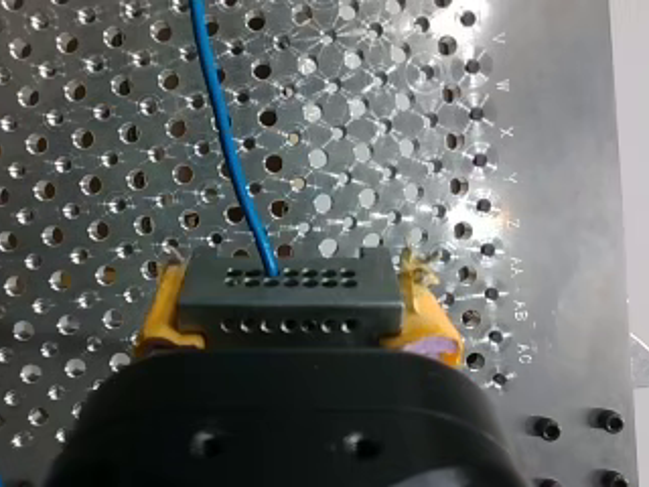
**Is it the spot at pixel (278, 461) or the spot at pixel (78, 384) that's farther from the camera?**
The spot at pixel (78, 384) is deeper.

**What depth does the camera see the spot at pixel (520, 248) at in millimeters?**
Estimated at 283 millimetres.

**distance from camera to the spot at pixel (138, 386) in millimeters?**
Around 80 millimetres.

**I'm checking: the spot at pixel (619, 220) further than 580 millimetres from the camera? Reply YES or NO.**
NO.

